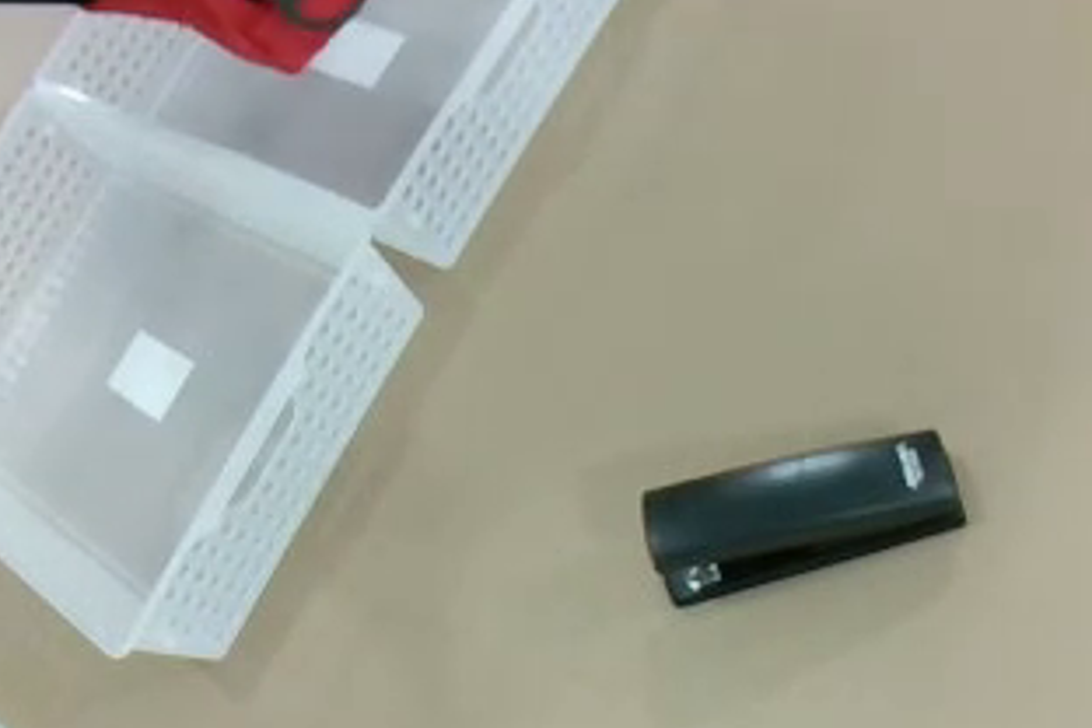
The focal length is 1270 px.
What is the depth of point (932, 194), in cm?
51.3
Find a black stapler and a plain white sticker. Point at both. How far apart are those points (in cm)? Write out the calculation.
Black stapler: pixel (729, 533), depth ~ 45.6 cm
Plain white sticker: pixel (152, 369), depth ~ 65.1 cm
Gap in the image plane ~ 28.6 cm
Depth gap = 65.1 - 45.6 = 19.5 cm
Straight-line distance = sqrt(gap in the image plane**2 + depth gap**2) = sqrt(28.6**2 + 19.5**2) = 34.6 cm
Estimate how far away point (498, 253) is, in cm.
58.8
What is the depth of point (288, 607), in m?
0.571
